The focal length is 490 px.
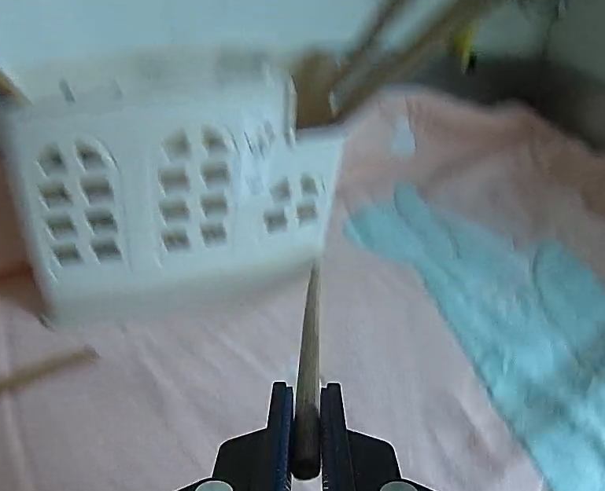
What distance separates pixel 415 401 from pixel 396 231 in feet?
0.552

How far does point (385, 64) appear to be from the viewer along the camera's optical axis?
0.246 m

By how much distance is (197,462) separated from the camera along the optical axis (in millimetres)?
210

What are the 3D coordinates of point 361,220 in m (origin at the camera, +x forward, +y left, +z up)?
(0.399, -0.049, 0.021)

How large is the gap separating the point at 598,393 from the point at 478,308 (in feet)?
0.348

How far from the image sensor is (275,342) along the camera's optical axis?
0.918ft

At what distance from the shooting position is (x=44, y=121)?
0.192m

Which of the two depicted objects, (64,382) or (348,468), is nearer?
(348,468)

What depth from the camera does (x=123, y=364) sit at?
0.251 meters

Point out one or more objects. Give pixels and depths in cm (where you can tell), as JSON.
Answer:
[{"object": "white slotted utensil holder", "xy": [170, 192], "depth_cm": 24.3}, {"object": "wooden chopstick", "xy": [309, 349]}]

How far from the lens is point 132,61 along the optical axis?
25.4 centimetres

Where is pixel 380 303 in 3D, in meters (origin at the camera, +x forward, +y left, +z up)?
(0.318, -0.052, -0.038)

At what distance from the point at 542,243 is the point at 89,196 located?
0.372 metres

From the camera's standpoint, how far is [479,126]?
0.493 meters

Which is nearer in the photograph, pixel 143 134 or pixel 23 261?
pixel 143 134

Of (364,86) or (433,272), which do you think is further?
(433,272)

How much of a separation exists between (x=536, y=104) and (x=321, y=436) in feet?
2.088

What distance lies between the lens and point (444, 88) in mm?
480
